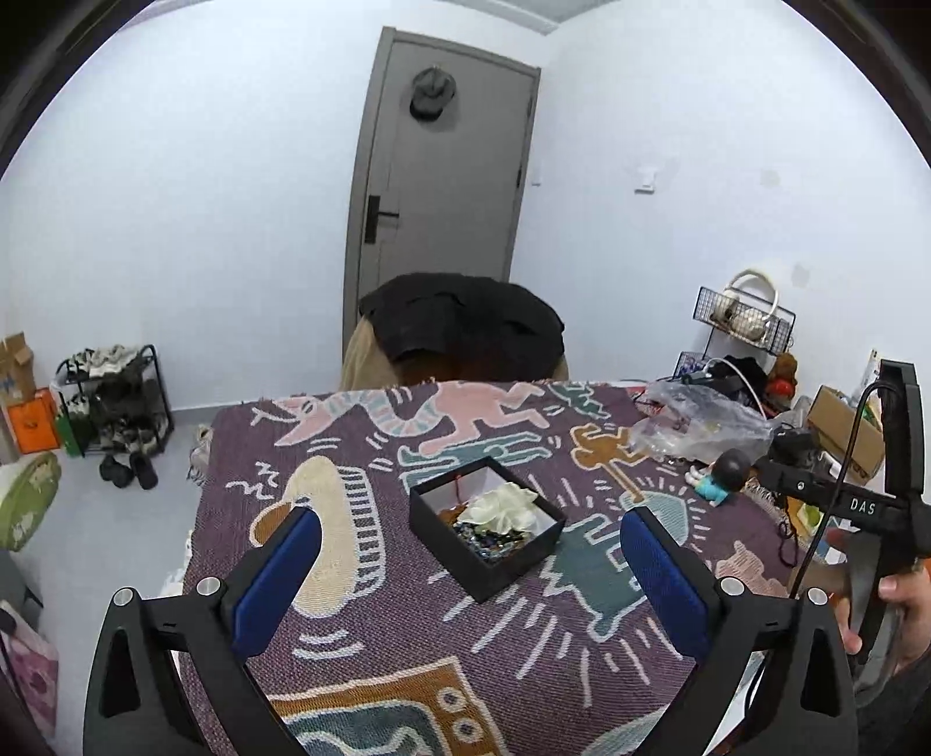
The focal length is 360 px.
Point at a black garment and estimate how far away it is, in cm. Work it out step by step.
Position in the image: (466, 329)
Edges: (360, 304), (563, 343)
Apparent size = sqrt((563 - 360)^2 + (343 - 304)^2) = 207 px
True size: about 48.1 cm
Distance = focal length * true size / apparent size = 360 * 48.1 / 207 = 83.7 cm
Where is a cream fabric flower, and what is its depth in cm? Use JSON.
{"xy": [504, 507], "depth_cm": 32.4}
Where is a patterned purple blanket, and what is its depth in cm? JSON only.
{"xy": [408, 640], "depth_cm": 24.6}
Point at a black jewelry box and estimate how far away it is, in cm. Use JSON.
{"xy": [486, 532], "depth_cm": 31.3}
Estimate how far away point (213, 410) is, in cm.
154.0
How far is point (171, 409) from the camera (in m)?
1.425
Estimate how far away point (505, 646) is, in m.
0.250
